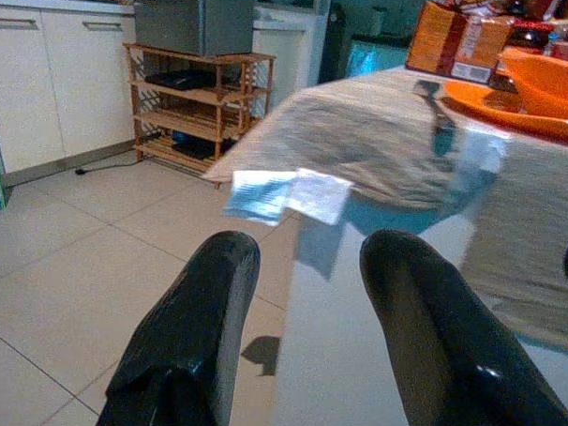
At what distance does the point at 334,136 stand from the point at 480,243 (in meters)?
0.179

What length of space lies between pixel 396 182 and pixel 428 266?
1.005 ft

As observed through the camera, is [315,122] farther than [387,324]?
Yes

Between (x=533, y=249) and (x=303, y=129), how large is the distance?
0.247 meters

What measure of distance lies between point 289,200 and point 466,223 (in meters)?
0.181

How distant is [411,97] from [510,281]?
21.2 cm

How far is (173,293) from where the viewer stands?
0.072 m

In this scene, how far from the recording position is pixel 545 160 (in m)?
0.319

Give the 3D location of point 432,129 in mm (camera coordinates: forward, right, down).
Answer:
(344, 135, -75)

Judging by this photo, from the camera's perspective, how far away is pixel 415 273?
0.254 ft

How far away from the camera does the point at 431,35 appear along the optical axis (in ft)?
2.234

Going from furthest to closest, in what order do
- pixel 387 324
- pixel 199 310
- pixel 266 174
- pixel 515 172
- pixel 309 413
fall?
1. pixel 309 413
2. pixel 266 174
3. pixel 515 172
4. pixel 387 324
5. pixel 199 310

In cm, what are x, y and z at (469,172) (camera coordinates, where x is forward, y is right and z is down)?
(34.7, 16.9, -3.7)

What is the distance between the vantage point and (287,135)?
0.403m

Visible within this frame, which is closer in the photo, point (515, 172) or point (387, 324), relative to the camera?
point (387, 324)

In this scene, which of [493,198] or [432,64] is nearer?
[493,198]

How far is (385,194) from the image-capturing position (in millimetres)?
383

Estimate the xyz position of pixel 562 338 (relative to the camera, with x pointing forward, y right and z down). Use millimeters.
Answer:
(374, 275, 124)

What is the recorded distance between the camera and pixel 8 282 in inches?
39.94

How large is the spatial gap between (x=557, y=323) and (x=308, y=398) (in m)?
0.369

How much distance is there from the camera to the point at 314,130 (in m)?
0.394

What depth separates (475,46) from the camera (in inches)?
25.70

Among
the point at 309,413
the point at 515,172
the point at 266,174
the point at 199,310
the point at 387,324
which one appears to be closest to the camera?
the point at 199,310
